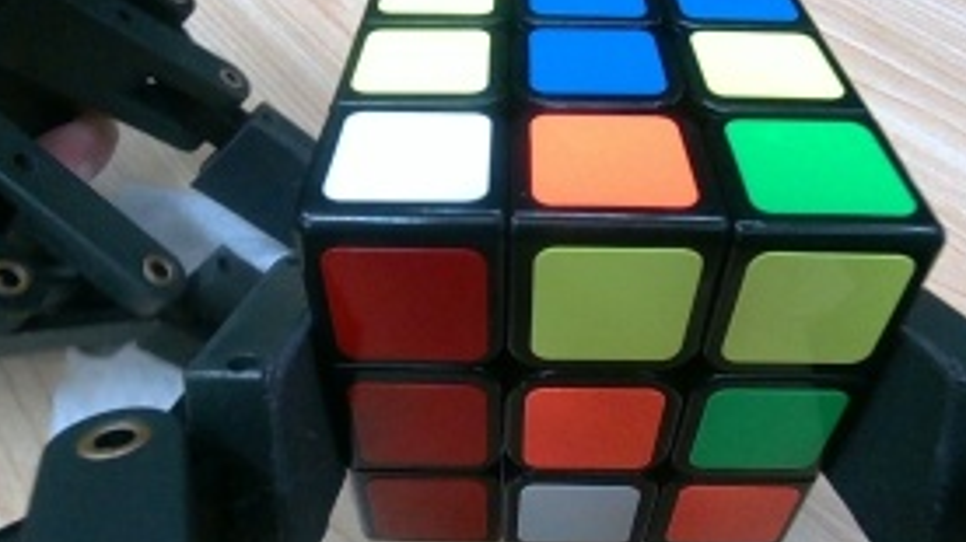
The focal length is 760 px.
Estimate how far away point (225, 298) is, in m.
0.134
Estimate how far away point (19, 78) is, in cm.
13.6
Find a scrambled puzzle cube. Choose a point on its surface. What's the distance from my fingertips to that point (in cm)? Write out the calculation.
Where the fingertips would meet: at (559, 306), depth ≈ 11.2 cm
Scrambled puzzle cube: at (600, 264), depth ≈ 6.0 cm
Forward = object depth - fingertip depth = 6.0 - 11.2 = -5.2 cm
Right of the fingertips ≈ -0.1 cm
Down from the fingertips ≈ -0.6 cm
Straight-line distance = √(forward² + right² + down²) = √((-5.2)² + (-0.1)² + (-0.6)²) = 5.2 cm
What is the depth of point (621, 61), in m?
0.073
